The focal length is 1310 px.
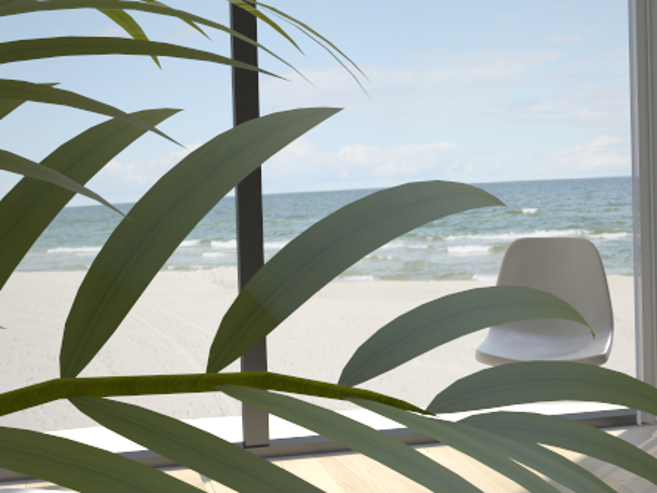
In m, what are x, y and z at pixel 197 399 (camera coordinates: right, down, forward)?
(-1.44, 1.67, 14.54)

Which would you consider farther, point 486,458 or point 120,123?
point 120,123

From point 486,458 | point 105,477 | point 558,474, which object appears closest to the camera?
point 105,477

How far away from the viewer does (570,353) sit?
3691mm

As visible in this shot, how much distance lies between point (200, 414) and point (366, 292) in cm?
227

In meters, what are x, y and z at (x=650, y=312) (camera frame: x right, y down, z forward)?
(1.04, 0.21, 4.25)

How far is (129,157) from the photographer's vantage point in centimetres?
1412

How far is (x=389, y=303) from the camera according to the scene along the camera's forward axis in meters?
14.7

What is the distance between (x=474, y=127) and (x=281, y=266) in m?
14.2

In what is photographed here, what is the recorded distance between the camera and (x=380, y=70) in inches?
566

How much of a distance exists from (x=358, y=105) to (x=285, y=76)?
34.1 inches

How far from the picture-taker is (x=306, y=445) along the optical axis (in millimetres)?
4153

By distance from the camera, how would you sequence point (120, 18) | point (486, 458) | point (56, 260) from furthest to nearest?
1. point (56, 260)
2. point (120, 18)
3. point (486, 458)

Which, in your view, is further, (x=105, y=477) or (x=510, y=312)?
(x=510, y=312)

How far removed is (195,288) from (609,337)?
10.8 metres

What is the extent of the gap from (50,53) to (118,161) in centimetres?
1388

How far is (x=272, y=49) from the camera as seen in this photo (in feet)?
46.8

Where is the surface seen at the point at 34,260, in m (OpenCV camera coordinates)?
(-3.13, 0.14, 13.97)

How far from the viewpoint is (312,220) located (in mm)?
14504

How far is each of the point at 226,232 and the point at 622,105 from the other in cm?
458

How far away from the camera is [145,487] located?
290mm

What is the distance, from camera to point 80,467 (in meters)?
0.30

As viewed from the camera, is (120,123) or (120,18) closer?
(120,123)
